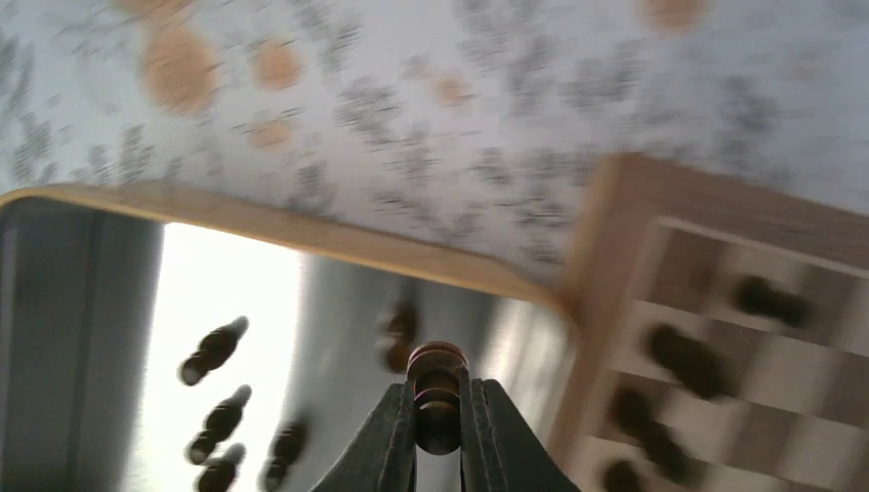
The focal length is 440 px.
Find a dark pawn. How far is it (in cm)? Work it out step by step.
Location: (679, 353)
Edges: (653, 329), (726, 392)
Apparent size = sqrt((726 - 653)**2 + (392 - 329)**2) = 96 px
Actual size ~ 3.6 cm
Depth = focal length * actual size / apparent size = 440 * 3.6 / 96 = 16.5 cm
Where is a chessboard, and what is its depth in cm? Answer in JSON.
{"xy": [761, 431], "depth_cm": 18.6}
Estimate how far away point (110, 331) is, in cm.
18.3
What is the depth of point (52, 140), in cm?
17.3
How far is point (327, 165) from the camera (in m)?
0.18
